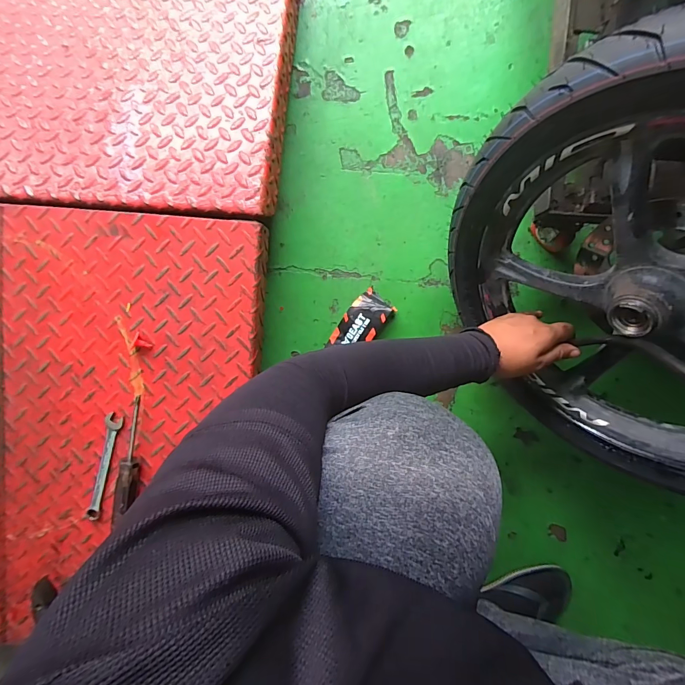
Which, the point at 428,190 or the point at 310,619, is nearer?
the point at 310,619

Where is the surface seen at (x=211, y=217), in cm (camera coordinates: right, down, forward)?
(-17.3, -16.6, 49.4)

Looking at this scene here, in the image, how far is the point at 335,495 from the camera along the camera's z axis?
26.7 centimetres

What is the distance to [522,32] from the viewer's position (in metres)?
0.578

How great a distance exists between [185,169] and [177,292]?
0.165 meters

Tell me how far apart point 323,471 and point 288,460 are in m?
0.046

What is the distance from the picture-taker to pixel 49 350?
520 millimetres

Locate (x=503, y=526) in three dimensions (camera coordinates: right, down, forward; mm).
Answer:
(289, 329, 666)

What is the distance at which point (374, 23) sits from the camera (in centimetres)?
58.7

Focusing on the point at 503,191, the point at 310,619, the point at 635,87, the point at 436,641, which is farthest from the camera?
the point at 503,191

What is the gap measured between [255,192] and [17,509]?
576 millimetres

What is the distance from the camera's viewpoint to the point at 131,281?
19.82 inches

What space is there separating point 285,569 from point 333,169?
0.588 metres

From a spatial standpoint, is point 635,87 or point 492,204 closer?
point 635,87

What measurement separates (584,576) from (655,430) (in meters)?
0.385

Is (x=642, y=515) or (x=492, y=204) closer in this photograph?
(x=492, y=204)

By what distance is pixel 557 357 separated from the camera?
1.542 feet

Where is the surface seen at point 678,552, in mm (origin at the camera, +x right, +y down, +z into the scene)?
(582, 364, 645)

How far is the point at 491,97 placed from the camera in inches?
23.14

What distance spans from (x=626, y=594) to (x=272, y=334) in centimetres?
77.9

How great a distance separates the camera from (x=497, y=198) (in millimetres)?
430

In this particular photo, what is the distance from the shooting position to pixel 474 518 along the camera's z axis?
0.804 feet

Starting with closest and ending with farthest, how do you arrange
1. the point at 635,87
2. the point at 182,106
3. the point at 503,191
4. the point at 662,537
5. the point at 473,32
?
the point at 635,87
the point at 503,191
the point at 182,106
the point at 473,32
the point at 662,537
